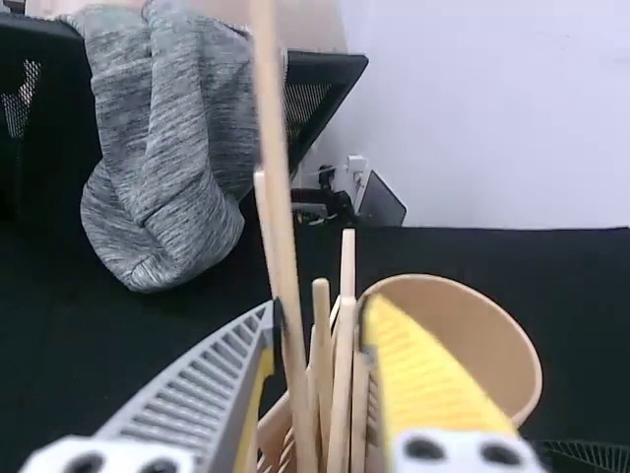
<question>Tell me if point <30, 359> is farther away than point <435, 257>. Format: JSON</question>
<answer>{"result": false}</answer>
<question>Which one is more distant from the lens: point <618, 323> or point <157, 298>? Format: JSON</question>
<answer>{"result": "point <618, 323>"}</answer>
<question>Tell me which of point <115, 192> and point <256, 155> is more distant from the lens. Format: JSON</question>
<answer>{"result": "point <256, 155>"}</answer>
<question>What's the distance between point <115, 192> and point <618, 323>, in cm? No need to be exact. Format: JSON</question>
<answer>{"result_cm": 56}</answer>
<question>Depth to point <40, 227>, please. Answer in cm. No need to be exact. Format: JSON</question>
<answer>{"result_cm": 48}</answer>
<question>Estimate how far point <157, 298> lies from point <40, 227> in the physical scene. Answer in cm. No need to be exact. Format: JSON</question>
<answer>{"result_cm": 17}</answer>
